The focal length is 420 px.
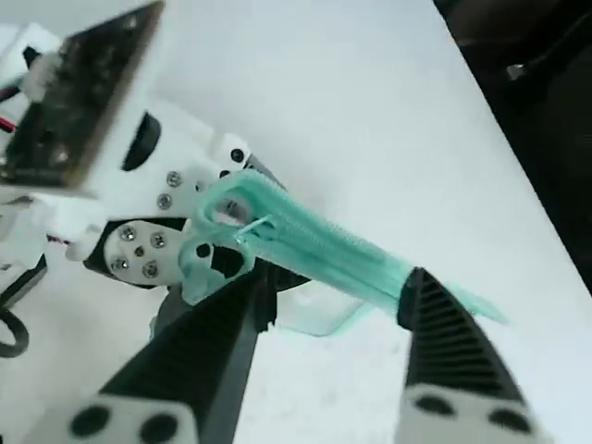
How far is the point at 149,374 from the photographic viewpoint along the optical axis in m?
0.086

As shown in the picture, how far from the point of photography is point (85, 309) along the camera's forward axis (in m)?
0.286

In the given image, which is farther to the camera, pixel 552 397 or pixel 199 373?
pixel 552 397

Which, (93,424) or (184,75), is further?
(184,75)

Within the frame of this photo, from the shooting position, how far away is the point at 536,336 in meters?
0.412

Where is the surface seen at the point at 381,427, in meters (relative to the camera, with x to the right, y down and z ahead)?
(0.060, 0.165, 0.336)

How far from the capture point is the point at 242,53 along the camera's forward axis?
39.6cm

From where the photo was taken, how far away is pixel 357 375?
34.1cm

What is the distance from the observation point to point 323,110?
41.0 centimetres

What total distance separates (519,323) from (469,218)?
11.2 centimetres

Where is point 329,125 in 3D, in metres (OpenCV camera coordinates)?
(0.023, -0.095, 0.407)

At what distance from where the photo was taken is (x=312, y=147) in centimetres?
39.3

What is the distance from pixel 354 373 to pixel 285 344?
6.3 cm

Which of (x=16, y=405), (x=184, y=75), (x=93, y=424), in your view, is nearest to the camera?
(x=93, y=424)

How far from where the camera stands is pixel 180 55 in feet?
1.222

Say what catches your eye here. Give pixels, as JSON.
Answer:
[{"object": "pouch", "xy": [324, 250]}]

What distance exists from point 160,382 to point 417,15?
1.716 feet

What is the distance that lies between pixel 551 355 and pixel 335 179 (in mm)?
275
